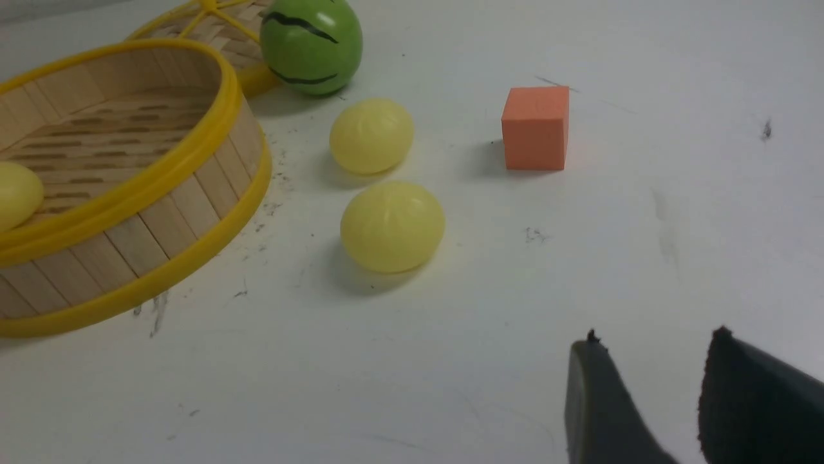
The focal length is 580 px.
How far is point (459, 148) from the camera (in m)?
0.37
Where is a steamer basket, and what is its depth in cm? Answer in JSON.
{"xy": [130, 126], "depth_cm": 41.5}
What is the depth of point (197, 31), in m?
0.50
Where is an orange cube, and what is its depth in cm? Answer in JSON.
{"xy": [536, 110], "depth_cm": 32.1}
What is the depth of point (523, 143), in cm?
32.9
